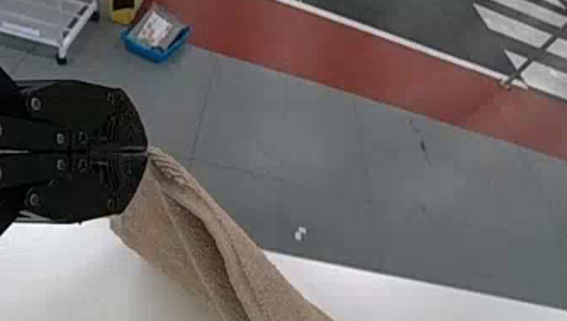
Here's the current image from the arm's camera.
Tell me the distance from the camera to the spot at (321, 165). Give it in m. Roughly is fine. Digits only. 1.7
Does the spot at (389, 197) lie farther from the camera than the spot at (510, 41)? No
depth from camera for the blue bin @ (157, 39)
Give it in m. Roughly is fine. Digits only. 1.8
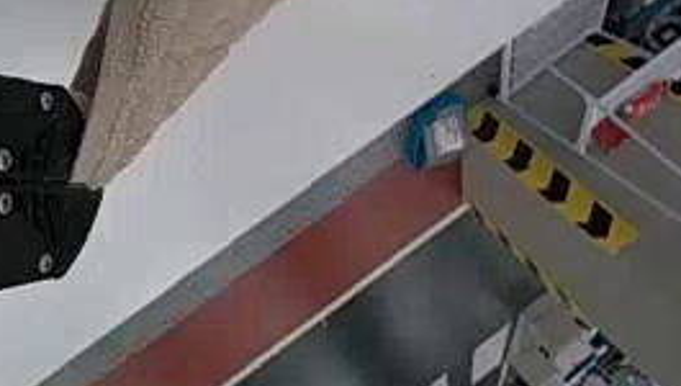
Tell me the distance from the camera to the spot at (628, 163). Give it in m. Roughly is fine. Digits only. 2.2
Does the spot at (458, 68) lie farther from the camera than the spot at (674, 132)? No
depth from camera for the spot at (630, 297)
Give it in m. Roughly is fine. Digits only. 2.2
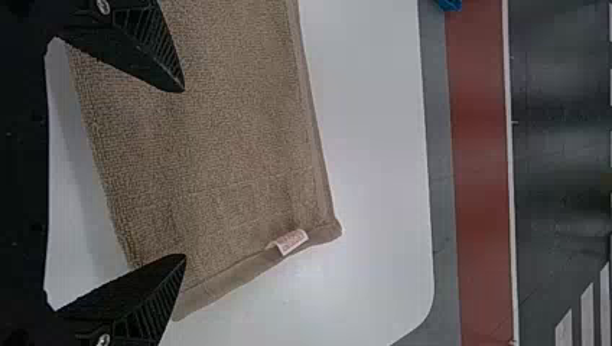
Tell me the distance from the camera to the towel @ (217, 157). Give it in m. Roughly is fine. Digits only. 0.2
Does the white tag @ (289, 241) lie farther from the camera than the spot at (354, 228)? No
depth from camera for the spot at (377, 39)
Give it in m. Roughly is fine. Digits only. 0.3
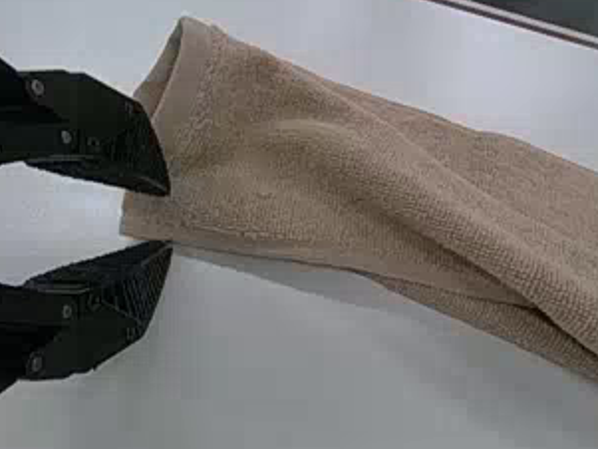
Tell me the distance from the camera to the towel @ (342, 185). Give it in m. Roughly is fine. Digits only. 0.2
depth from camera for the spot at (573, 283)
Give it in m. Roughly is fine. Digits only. 0.2
